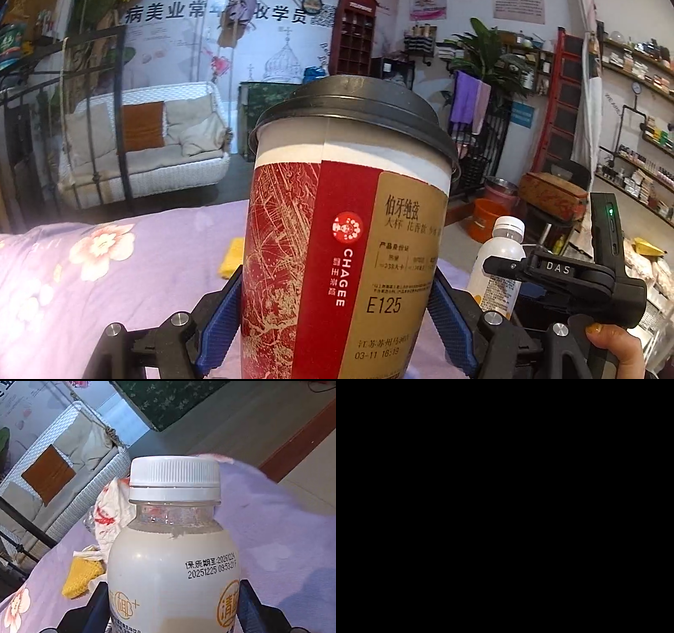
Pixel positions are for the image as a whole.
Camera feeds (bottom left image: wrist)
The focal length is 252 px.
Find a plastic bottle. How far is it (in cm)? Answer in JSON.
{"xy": [174, 586], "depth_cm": 8.5}
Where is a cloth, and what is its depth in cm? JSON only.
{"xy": [296, 553], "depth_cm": 20.0}
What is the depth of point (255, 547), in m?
0.236
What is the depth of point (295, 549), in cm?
20.3
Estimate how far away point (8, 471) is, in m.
2.209
